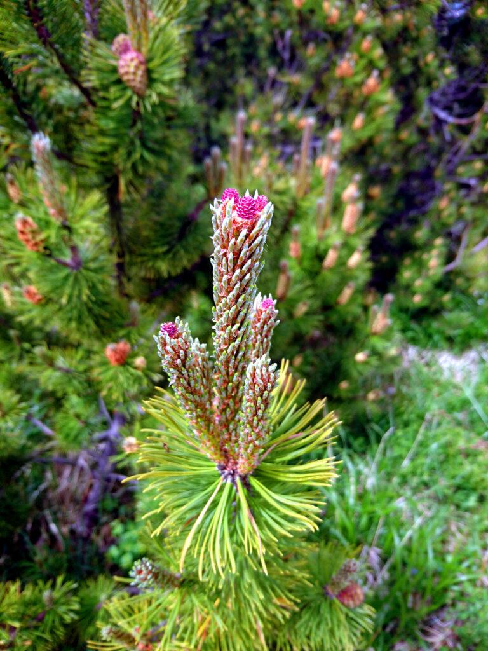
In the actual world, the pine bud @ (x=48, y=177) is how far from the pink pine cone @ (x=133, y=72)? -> about 9.0 cm
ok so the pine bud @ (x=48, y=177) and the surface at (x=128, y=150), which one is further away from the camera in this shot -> the surface at (x=128, y=150)
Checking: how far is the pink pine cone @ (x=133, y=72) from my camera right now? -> about 32.9 cm
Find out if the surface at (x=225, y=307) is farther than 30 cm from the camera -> no
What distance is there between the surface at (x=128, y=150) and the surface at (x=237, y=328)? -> about 23.1 cm
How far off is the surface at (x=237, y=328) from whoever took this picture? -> about 20.0 cm
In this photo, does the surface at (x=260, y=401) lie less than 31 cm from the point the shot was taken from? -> yes
